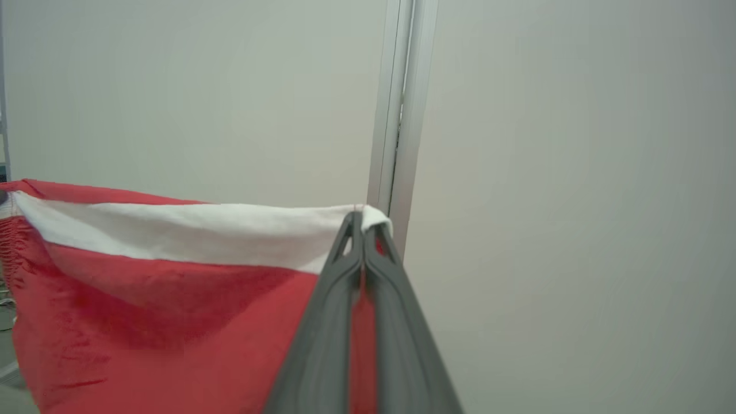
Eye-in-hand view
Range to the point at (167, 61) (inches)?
21 in
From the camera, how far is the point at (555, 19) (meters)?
0.37 m
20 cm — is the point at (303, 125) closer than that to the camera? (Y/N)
N
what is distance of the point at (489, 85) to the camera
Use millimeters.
401 mm
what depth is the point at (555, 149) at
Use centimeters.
39 cm
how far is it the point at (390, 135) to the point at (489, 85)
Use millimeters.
158 mm
